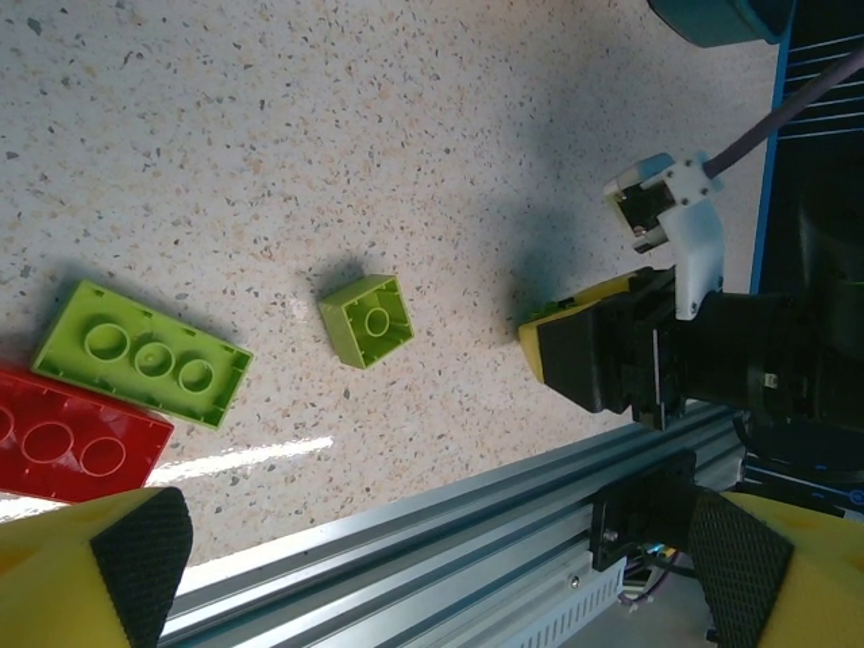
Question: Would the light green lego seen at [367, 320] have to move leftward in the image to sit directly above or below the red lego seen at [76, 444]?
Answer: Yes.

Question: If the red lego seen at [76, 444] were pushed sideways until it fit snugly against the light green lego seen at [367, 320], which way would it travel in the photo, right or left?
Answer: Right.

Question: If a radar at the camera scanned the scene, which of the light green lego seen at [367, 320] or the red lego seen at [76, 444] would give the longer echo delay?
Answer: The light green lego.

